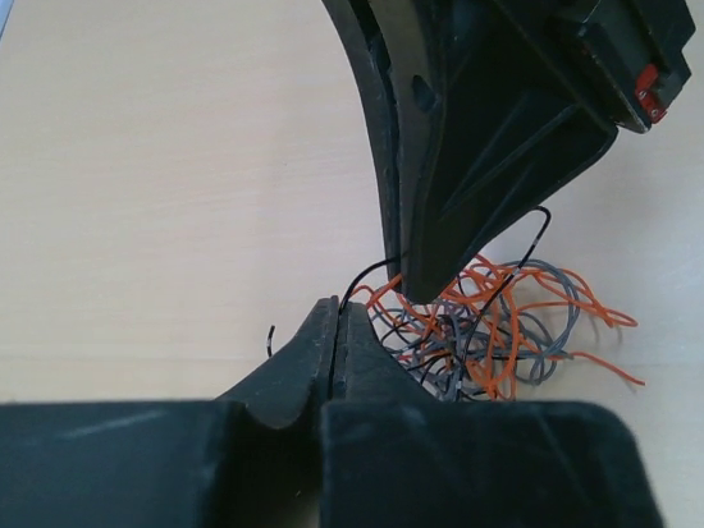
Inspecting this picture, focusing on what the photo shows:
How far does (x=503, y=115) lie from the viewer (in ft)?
0.425

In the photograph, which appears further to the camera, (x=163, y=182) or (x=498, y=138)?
(x=163, y=182)

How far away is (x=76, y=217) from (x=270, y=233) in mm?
187

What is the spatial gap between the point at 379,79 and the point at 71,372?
1.115 feet

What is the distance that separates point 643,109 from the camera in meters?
0.127

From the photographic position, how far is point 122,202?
15.76 inches

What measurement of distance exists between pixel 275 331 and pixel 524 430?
0.293 m

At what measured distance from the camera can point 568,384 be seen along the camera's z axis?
9.90 inches

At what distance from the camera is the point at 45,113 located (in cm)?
47.4

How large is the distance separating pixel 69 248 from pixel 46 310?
0.167ft

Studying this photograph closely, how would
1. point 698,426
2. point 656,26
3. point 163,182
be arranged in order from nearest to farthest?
point 656,26 < point 698,426 < point 163,182

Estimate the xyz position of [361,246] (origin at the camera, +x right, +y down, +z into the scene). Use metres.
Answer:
(0.006, -0.011, 0.316)

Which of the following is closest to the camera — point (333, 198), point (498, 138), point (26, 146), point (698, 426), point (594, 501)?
point (594, 501)

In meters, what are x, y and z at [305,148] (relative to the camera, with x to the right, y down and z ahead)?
(-0.033, -0.082, 0.355)

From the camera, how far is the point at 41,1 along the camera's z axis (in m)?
0.541

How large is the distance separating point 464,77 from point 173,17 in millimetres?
429

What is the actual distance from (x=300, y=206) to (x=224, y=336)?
0.327ft

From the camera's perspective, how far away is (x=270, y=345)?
0.316 meters

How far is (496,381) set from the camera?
0.254 m

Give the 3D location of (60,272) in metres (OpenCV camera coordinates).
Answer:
(-0.232, 0.007, 0.400)

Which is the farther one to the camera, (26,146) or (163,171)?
(26,146)

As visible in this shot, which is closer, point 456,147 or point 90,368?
point 456,147

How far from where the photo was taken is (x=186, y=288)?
352 millimetres
